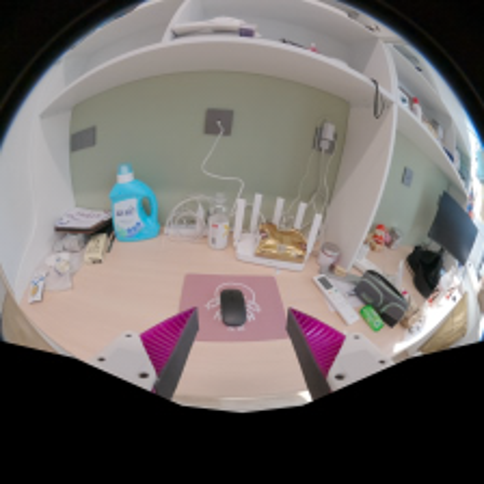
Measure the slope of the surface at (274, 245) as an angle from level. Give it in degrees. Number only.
50
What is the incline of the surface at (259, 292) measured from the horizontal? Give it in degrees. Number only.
1
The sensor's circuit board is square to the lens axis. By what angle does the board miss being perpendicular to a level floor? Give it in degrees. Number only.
34
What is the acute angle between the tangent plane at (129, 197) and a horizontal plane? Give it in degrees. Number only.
85
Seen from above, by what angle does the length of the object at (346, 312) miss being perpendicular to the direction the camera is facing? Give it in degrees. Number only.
68
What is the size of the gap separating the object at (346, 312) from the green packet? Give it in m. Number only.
0.02
